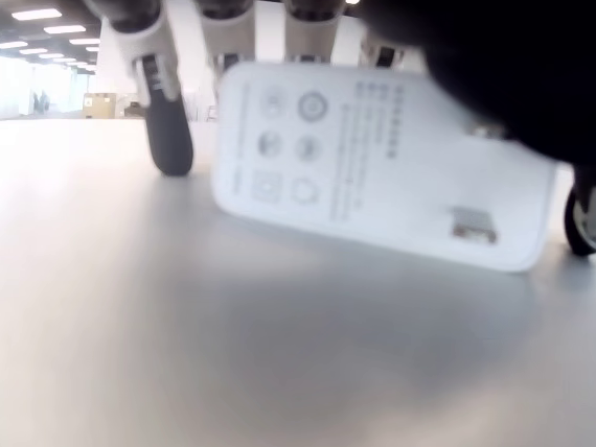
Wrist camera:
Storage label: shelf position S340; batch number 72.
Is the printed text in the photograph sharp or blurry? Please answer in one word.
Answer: Blurry
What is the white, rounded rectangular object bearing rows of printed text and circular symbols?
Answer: It appears to be a white charger or power adapter.
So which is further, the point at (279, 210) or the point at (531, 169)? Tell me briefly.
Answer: The point at (279, 210), I'd say.
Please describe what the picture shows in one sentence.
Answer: A robotic hand with black and white fingers is near a white, rounded rectangular device with printed markings above a pale surface, with an indoor space in the background.
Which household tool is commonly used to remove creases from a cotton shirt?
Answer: A clothes iron
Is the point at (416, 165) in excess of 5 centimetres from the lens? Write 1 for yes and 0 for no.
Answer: 1
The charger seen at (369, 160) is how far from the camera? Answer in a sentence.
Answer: I'd say 8.7 centimetres.
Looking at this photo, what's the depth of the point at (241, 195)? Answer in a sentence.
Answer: The point at (241, 195) sits about 9.7 centimetres away.
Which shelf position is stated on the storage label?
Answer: Shelf position S340
